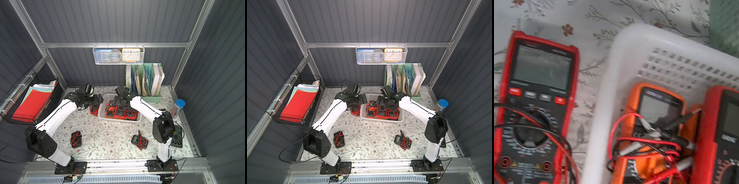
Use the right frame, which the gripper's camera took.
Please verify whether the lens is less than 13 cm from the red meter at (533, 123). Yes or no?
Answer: No.
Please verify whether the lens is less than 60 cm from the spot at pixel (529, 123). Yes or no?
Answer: Yes.
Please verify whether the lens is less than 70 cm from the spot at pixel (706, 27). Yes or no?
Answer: Yes.
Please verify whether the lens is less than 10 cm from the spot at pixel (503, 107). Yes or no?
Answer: No.
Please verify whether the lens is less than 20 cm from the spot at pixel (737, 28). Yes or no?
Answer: No.
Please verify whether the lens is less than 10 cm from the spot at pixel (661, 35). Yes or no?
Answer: No.
